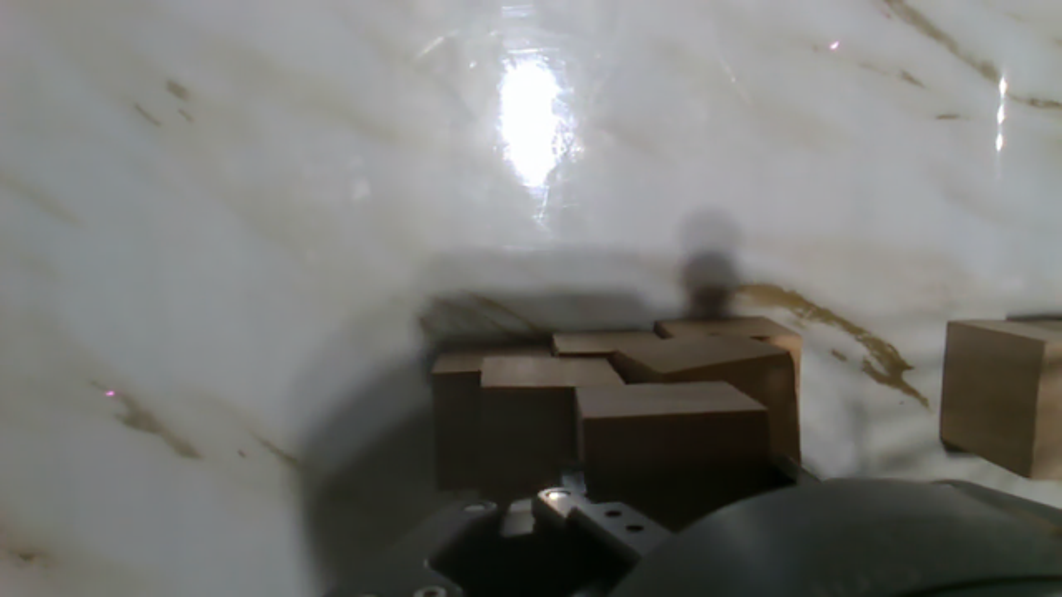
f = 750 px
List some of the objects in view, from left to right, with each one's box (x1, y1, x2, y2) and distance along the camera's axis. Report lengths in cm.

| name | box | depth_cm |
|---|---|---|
| brown wooden block | [431, 347, 549, 489] | 28.9 |
| brown wooden block | [480, 357, 622, 499] | 23.3 |
| brown wooden block | [553, 332, 660, 357] | 29.1 |
| brown wooden block | [576, 383, 782, 529] | 18.0 |
| brown wooden block | [612, 335, 801, 463] | 24.5 |
| brown wooden block | [655, 317, 801, 386] | 32.3 |
| brown wooden block | [941, 320, 1062, 479] | 31.7 |

